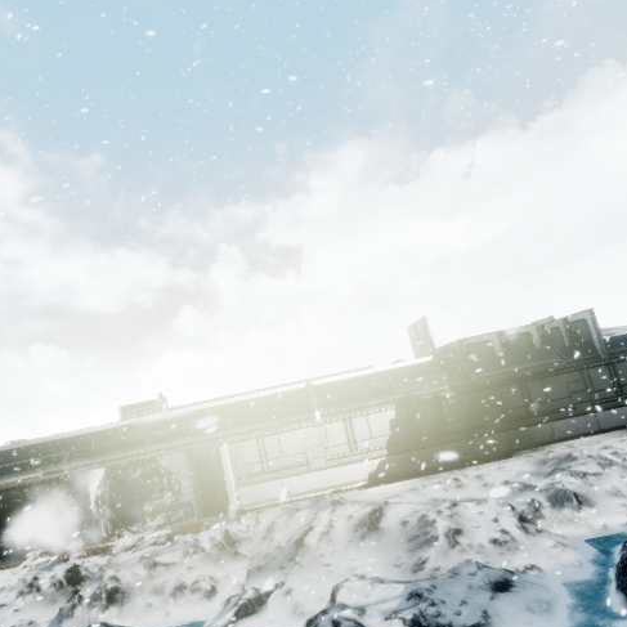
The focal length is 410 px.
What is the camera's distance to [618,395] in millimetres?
17013

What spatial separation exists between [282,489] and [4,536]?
1120 cm

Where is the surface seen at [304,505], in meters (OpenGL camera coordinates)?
(-0.39, -7.47, -15.16)

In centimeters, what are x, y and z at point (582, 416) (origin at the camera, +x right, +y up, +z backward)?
(1056, -426, -1677)

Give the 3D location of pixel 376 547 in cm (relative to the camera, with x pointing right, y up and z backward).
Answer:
(171, -657, -1100)

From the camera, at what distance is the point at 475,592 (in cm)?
843

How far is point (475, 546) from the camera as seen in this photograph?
10.1m

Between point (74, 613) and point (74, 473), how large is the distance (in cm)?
653

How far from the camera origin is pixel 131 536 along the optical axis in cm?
1448

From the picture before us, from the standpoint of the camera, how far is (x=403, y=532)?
1127 centimetres

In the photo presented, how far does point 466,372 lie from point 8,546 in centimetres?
1995

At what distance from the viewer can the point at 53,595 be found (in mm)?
10955

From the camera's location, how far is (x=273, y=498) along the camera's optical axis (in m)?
15.6

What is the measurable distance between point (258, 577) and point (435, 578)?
4933mm

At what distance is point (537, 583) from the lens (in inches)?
338

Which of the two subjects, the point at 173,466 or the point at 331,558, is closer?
the point at 331,558

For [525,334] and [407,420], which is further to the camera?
[525,334]

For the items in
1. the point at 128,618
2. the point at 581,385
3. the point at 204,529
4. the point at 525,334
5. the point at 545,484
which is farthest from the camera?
the point at 525,334

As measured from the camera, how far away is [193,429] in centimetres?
2287

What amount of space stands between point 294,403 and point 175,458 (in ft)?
17.6

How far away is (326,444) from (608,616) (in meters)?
9.90

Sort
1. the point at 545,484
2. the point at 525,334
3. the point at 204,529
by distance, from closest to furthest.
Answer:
the point at 545,484 → the point at 204,529 → the point at 525,334

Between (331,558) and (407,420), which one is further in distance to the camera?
(407,420)
